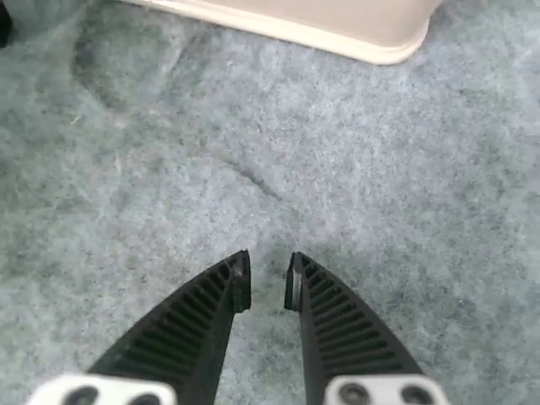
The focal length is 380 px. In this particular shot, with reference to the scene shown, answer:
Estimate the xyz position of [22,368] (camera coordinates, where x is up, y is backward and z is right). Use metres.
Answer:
(-0.059, -0.132, -0.084)

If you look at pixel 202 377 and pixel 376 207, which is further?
pixel 376 207

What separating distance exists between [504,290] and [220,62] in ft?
0.45

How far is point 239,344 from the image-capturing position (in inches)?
5.31

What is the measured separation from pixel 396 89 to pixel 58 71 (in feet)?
0.42

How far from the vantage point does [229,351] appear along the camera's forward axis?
135 millimetres

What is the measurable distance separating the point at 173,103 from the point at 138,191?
0.04m

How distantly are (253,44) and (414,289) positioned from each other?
111 millimetres

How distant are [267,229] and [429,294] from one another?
0.06m

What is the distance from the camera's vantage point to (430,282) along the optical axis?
14.0cm

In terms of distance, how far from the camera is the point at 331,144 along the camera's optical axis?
0.15 metres

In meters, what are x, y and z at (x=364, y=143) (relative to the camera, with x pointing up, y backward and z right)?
(0.021, -0.146, 0.038)

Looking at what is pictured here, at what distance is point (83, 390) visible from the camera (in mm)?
69

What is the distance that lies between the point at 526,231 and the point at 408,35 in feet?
0.28

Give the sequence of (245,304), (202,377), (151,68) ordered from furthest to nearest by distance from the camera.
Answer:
(151,68)
(245,304)
(202,377)

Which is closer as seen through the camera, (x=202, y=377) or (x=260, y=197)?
(x=202, y=377)

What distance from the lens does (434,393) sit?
72 millimetres

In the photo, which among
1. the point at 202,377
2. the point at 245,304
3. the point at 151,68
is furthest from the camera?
the point at 151,68

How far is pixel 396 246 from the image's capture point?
0.463 feet

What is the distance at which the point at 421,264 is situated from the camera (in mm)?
141

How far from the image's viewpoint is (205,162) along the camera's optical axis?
0.14m

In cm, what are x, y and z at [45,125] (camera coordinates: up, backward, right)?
(2.7, -14.3, -8.2)

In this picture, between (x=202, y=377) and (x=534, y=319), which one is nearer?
(x=202, y=377)
